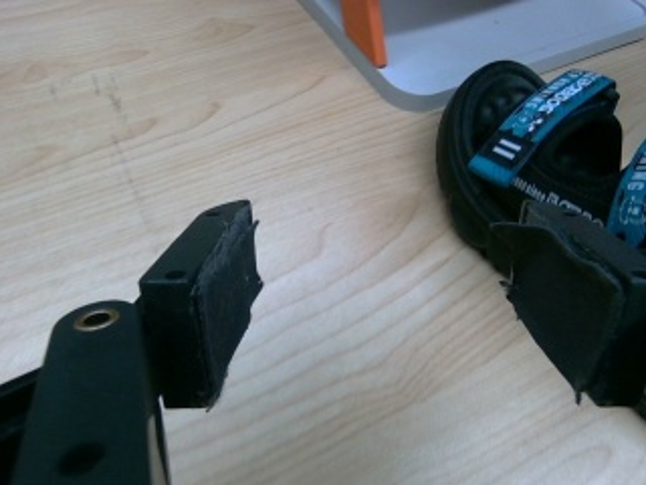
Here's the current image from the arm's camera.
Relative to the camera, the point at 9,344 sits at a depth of 16.2 cm.
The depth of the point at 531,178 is 16.3 cm.
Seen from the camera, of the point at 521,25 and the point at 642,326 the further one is the point at 521,25.
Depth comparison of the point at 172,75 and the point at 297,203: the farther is the point at 172,75.
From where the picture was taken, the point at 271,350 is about 16.6 cm away.
